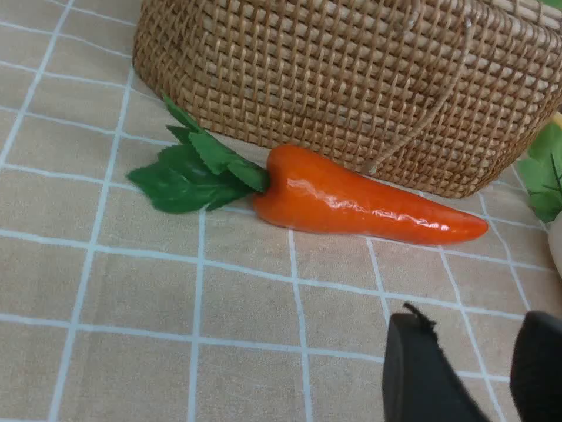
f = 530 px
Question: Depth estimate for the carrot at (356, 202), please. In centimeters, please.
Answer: 27.6 centimeters

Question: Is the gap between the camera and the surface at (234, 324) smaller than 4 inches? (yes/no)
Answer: no

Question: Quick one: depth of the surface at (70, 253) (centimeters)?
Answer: 21.9 centimeters

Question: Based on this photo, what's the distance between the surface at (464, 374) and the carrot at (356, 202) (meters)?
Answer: 0.096 meters

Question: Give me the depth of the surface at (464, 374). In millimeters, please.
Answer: 250 millimeters

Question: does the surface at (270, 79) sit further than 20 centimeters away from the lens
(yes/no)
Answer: yes

